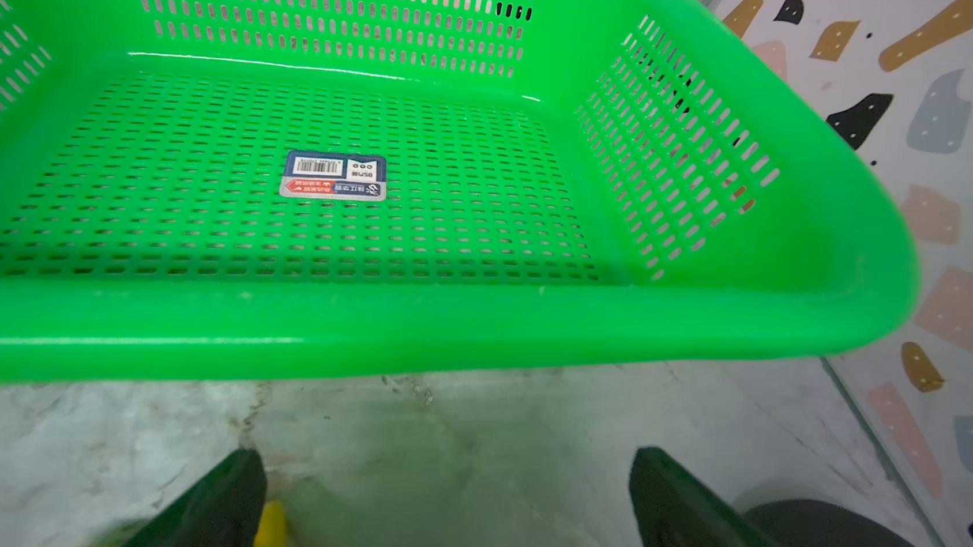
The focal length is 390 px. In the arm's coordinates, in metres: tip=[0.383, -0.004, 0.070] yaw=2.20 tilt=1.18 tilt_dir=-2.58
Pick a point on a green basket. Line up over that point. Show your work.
Green basket: at (628, 207)
Where the gripper would land: (426, 510)
Gap right in the picture ≈ 0.107 m
Gap up in the picture ≈ 0.139 m
Picture right, in the arm's axes = (cos(yaw), sin(yaw)) = (cos(2.20), sin(2.20)) = (-0.589, 0.808)
Picture up, in the arm's axes = (-sin(yaw), cos(yaw)) = (-0.808, -0.589)
Move = gap right × picture right + gap up × picture up = 0.107 × (-0.589, 0.808) + 0.139 × (-0.808, -0.589) = (-0.175, 0.005) m
Goal = tip + move = (0.383, -0.004) + (-0.175, 0.005) = (0.208, 0.001) m
Length of the move = √((-0.175)² + 0.005²) = 0.175 m
Lined up to begin with (within 0.02 m)? 0.175 ≥ 0.02, so no
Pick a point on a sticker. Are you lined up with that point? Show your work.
Sticker: at (321, 175)
Where the gripper would land: (426, 510)
Gap right in the picture ≈ -0.066 m
Gap up in the picture ≈ 0.143 m
Picture right, in the arm's axes = (cos(yaw), sin(yaw)) = (cos(2.20), sin(2.20)) = (-0.589, 0.808)
Picture up, in the arm's axes = (-sin(yaw), cos(yaw)) = (-0.808, -0.589)
Move = gap right × picture right + gap up × picture up = -0.066 × (-0.589, 0.808) + 0.143 × (-0.808, -0.589) = (-0.077, -0.138) m
Goal = tip + move = (0.383, -0.004) + (-0.077, -0.138) = (0.306, -0.142) m
Length of the move = √((-0.077)² + (-0.138)²) = 0.158 m
Lined up (within 0.02 m)? 0.158 ≥ 0.02, so no
